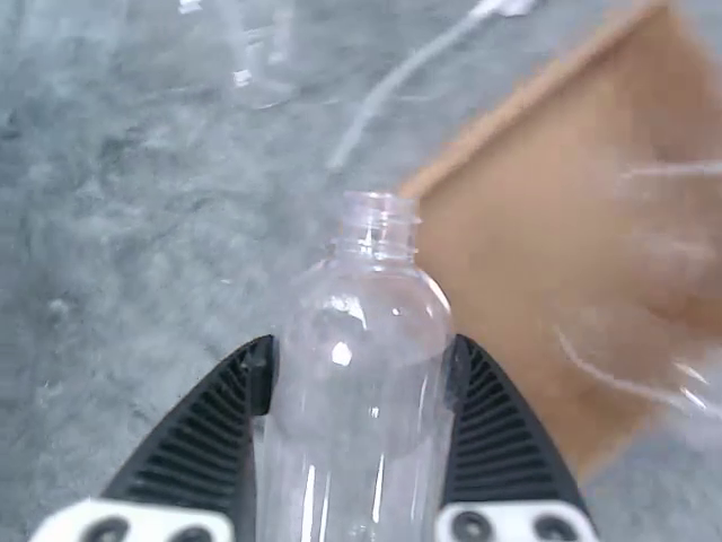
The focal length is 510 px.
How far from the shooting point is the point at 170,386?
9.81 inches

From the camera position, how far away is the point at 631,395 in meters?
0.276

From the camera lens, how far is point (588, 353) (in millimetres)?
270

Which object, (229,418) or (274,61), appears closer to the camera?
(229,418)

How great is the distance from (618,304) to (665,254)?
0.034 meters

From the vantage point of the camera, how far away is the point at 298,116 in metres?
0.234

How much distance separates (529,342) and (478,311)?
0.032m

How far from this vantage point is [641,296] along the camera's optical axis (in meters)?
0.268

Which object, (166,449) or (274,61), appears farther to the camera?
(274,61)

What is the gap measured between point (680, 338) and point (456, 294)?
0.410 ft

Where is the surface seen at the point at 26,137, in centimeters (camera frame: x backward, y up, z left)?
(-22.7, 6.0, 15.3)

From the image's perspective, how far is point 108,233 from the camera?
0.234m

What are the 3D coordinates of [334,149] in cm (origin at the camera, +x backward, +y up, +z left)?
(-23.7, 5.7, 1.7)

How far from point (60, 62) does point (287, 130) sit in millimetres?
100

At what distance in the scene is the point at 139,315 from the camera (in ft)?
0.793

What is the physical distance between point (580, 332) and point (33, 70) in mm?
287

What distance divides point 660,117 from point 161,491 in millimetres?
265

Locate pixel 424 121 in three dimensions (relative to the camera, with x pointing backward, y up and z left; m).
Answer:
(-0.237, 0.070, -0.025)

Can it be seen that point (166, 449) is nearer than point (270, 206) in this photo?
Yes

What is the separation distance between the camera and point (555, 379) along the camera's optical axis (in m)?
0.270

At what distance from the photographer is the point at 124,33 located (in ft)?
0.720
